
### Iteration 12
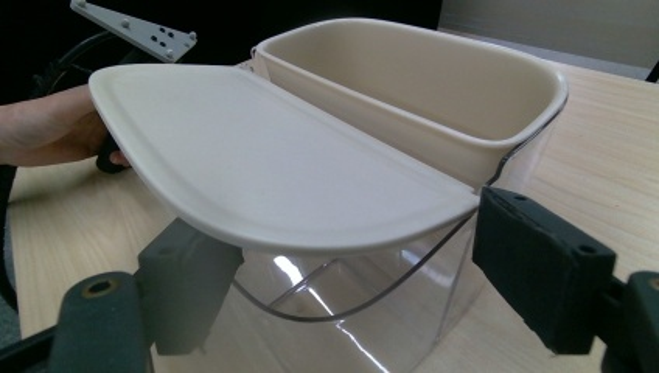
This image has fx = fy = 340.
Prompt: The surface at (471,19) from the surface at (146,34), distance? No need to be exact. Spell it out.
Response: one thousand eight hundred eighty millimetres

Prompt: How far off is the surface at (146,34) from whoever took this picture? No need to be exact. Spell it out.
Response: two hundred sixty-seven millimetres

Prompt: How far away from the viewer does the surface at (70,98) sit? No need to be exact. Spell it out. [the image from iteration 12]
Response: two hundred seventy-three millimetres


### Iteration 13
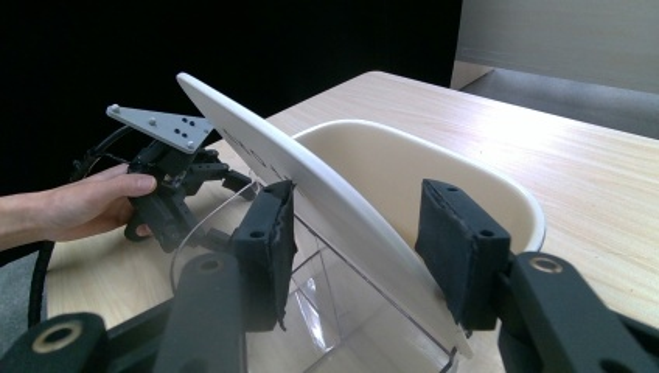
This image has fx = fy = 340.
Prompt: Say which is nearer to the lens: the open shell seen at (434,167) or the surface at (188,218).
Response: the open shell seen at (434,167)

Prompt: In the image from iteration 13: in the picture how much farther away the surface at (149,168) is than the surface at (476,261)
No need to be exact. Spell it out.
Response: two hundred thirty-nine millimetres

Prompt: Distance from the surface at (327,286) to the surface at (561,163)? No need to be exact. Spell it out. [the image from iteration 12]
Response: two hundred thirty-seven millimetres

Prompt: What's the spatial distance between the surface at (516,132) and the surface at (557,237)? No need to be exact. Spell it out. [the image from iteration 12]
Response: one hundred nine millimetres

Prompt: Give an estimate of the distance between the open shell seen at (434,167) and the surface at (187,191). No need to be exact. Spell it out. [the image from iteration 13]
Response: two hundred seventy-one millimetres

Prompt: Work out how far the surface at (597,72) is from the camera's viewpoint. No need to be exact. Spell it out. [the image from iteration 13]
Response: one thousand four hundred thirty millimetres

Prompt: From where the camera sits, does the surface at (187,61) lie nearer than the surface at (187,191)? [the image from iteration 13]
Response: no

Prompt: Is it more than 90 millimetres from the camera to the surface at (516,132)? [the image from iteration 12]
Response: yes

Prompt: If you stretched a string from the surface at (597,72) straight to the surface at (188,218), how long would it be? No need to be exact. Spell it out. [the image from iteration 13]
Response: one thousand seven hundred seventy-one millimetres

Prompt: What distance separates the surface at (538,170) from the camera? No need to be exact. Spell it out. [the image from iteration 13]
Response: three hundred seventy-seven millimetres

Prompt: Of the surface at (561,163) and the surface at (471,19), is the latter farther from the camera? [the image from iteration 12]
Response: yes

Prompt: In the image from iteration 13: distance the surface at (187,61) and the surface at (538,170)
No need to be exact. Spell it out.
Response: eight hundred nine millimetres

